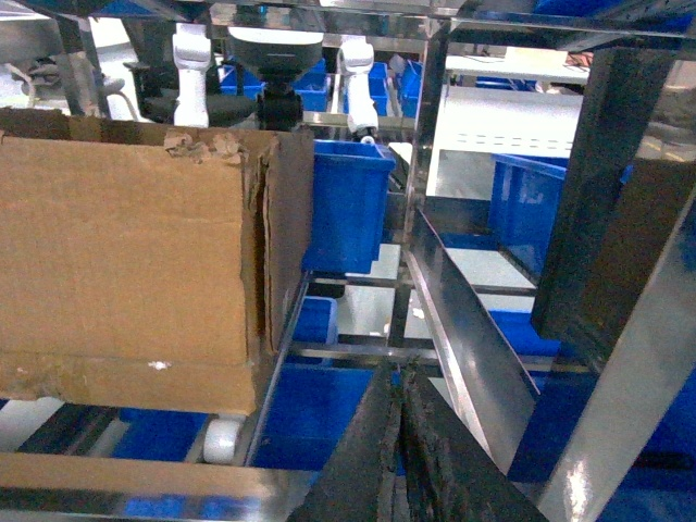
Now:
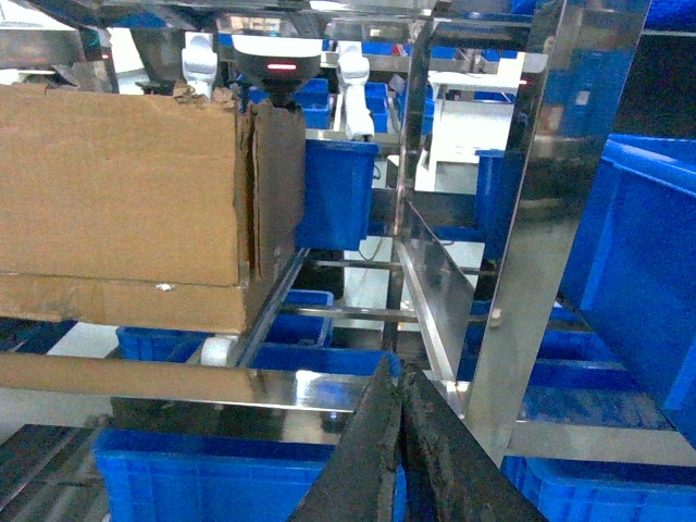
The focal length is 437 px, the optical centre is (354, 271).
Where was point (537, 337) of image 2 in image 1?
[620, 464]
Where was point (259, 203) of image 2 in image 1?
[270, 268]
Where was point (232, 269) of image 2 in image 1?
[239, 346]
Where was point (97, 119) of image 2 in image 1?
[70, 174]
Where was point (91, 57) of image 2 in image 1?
[72, 48]
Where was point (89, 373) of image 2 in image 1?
[70, 480]
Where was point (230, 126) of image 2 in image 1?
[235, 184]
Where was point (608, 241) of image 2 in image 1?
hidden
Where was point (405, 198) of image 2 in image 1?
[415, 204]
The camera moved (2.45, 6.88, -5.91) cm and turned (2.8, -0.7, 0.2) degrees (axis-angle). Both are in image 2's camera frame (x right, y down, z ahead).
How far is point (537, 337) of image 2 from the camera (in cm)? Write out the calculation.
Same point in image 1: (620, 464)
Lens distortion: small
With the camera's turn undone = (620, 464) rotated by (-2.8, 0.7, -0.2) degrees = (634, 491)
Shift in y = 491 − 337 = 154 px
Pixels from centre = 491 − 271 = 220 px
Depth = (focal length × move down − pixels from centre × move ahead) ÷ shift = (437 × 6.88 − 220 × (-5.91)) ÷ 154 = (3006.56 − (-1300.2)) ÷ 154 = 4306.76 ÷ 154 = 28.0 cm
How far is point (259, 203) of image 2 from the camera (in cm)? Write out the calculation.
Same point in image 1: (270, 268)
Lens distortion: small
With the camera's turn undone = (270, 268) rotated by (-2.8, 0.7, -0.2) degrees = (275, 290)
Shift in y = 290 − 203 = 87 px
Pixels from centre = 290 − 271 = 19 px
Depth = (focal length × move down − pixels from centre × move ahead) ÷ shift = (437 × 6.88 − 19 × (-5.91)) ÷ 87 = (3006.56 − (-112.29)) ÷ 87 = 3118.85 ÷ 87 = 35.8 cm
